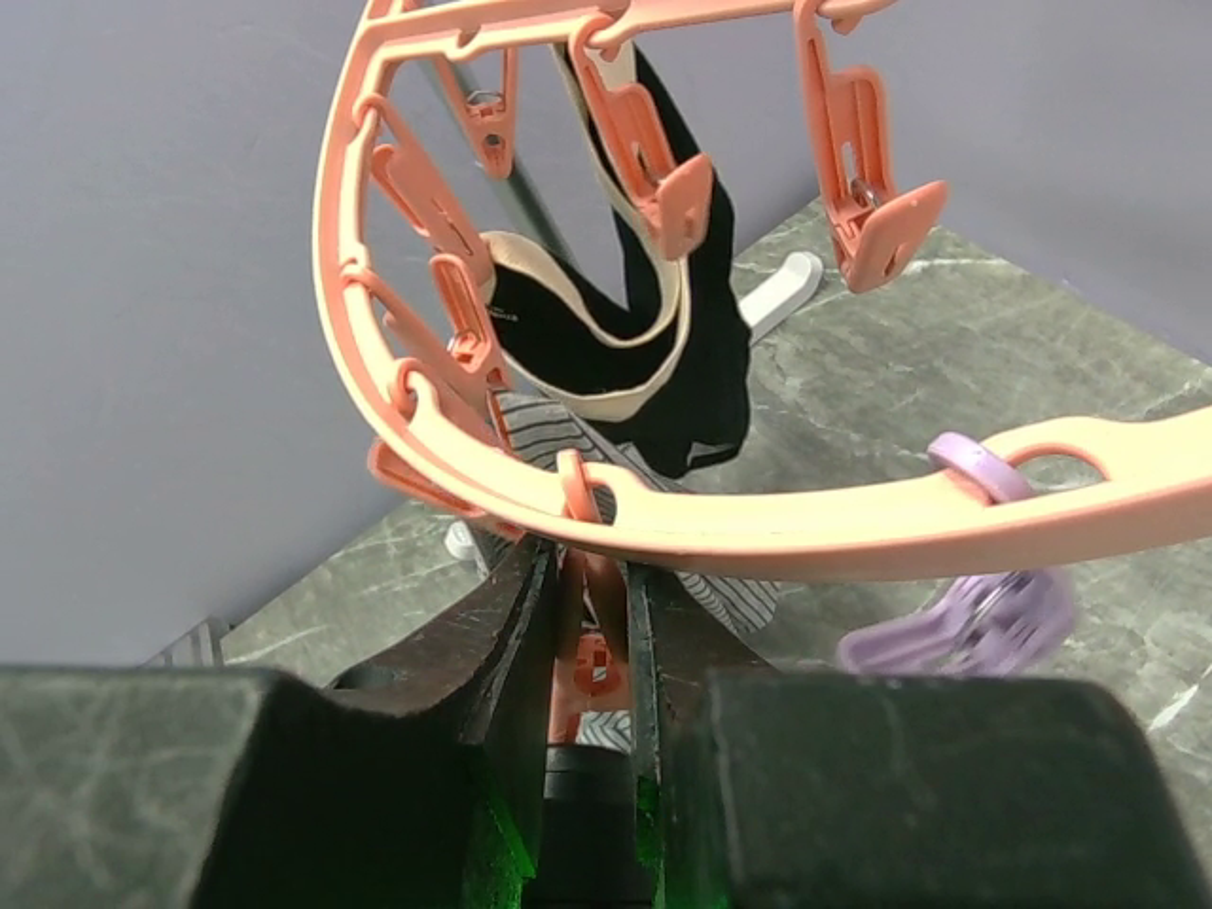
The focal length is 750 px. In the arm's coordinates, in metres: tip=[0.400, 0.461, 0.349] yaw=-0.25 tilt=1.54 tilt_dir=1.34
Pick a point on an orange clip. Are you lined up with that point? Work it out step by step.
Orange clip: at (881, 226)
Spot straight below the gripper: (594, 542)
Offset right in the picture: about 0.069 m
Offset up in the picture: about 0.059 m
Picture right, in the arm's axes = (cos(yaw), sin(yaw)) = (cos(-0.25), sin(-0.25)) = (0.969, -0.247)
Picture up, in the arm's axes = (-sin(yaw), cos(yaw)) = (0.247, 0.969)
Move = offset right * picture right + offset up * picture up = 0.069 * (0.969, -0.247) + 0.059 * (0.247, 0.969) = (0.081, 0.040) m
New position = tip + move = (0.400, 0.461) + (0.081, 0.040) = (0.481, 0.501) m
Distance to move = sqrt(0.081^2 + 0.040^2) = 0.090 m
Lined up (within 0.02 m)? 0.090 >= 0.02, so no
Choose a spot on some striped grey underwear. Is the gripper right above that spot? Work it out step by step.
Striped grey underwear: at (747, 606)
Spot straight below the gripper: (594, 542)
Offset right in the picture: about -0.037 m, ignoring height (the point only appears right of the landing spot because of the viewpoint)
Offset up in the picture: about 0.138 m, ignoring height (the point only appears below the landing spot because of the viewpoint)
Picture right, in the arm's axes = (cos(yaw), sin(yaw)) = (cos(-0.25), sin(-0.25)) = (0.969, -0.247)
Picture up, in the arm's axes = (-sin(yaw), cos(yaw)) = (0.247, 0.969)
Move = offset right * picture right + offset up * picture up = -0.037 * (0.969, -0.247) + 0.138 * (0.247, 0.969) = (-0.002, 0.143) m
New position = tip + move = (0.400, 0.461) + (-0.002, 0.143) = (0.398, 0.604) m
Distance to move = sqrt((-0.002)^2 + 0.143^2) = 0.143 m
Lined up (within 0.02 m)? 0.143 >= 0.02, so no
